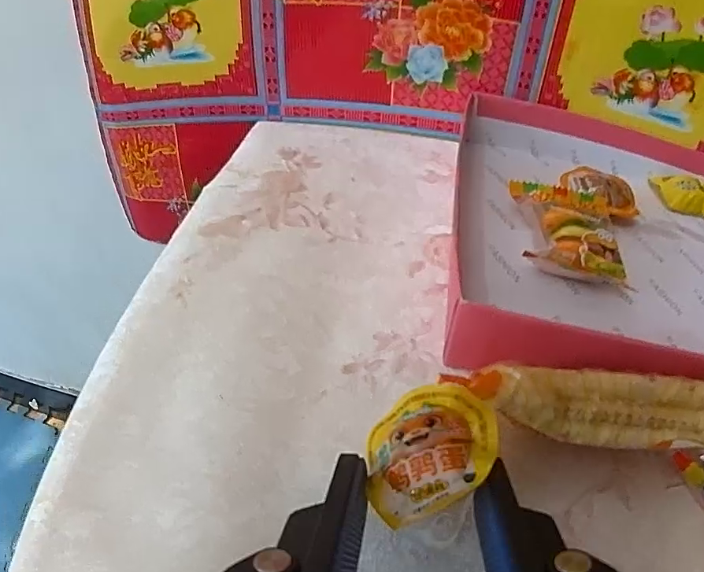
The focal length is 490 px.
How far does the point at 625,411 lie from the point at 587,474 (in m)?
0.034

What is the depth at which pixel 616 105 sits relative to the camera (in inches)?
9.37

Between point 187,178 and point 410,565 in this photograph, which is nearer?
point 410,565

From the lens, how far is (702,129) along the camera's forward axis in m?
0.228

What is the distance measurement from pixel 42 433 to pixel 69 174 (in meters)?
0.621

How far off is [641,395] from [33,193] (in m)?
0.495

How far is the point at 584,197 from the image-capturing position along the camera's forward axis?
20.4 centimetres

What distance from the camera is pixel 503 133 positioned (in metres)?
0.264

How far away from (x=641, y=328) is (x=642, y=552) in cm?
9.6

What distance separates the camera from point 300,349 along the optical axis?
0.167 metres

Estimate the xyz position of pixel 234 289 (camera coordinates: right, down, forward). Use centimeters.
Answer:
(-4.6, 0.1, 18.5)

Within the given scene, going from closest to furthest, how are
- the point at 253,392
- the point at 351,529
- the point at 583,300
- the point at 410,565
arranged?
the point at 351,529
the point at 410,565
the point at 253,392
the point at 583,300

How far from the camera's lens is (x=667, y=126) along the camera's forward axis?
23.6 cm

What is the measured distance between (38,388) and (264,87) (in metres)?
0.720

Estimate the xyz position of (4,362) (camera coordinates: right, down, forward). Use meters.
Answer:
(-0.617, 0.108, 0.678)

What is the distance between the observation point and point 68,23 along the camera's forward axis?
0.261 meters

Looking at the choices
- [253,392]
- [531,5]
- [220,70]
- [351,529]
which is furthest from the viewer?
[220,70]

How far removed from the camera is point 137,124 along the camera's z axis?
0.309 m

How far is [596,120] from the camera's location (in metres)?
0.246

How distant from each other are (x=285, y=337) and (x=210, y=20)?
20.5cm

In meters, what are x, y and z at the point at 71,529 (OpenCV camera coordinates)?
(-0.088, 0.069, 0.115)

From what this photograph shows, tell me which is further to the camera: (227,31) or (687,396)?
(227,31)

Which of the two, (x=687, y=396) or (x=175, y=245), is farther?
(x=175, y=245)
